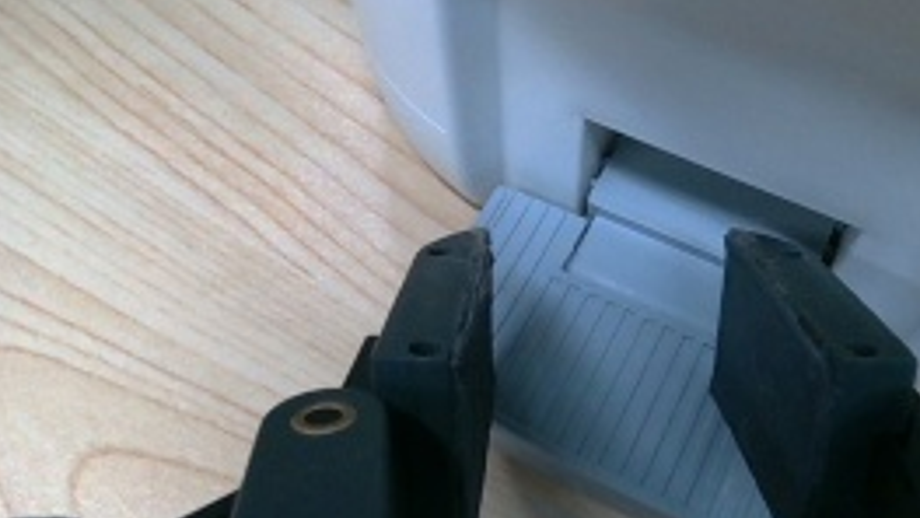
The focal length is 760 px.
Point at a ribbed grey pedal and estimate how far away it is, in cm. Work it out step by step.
Pixel: (603, 362)
Endpoints: (563, 471), (684, 316)
Span in pixels = sqrt((684 - 563)^2 + (471 - 316)^2) = 197 px
Physical span: about 2.7 cm
Distance from the camera = focal length * physical span / span in pixels = 760 * 2.7 / 197 = 10.4 cm
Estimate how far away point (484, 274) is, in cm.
8.9
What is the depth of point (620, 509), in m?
0.111
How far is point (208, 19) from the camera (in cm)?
16.6
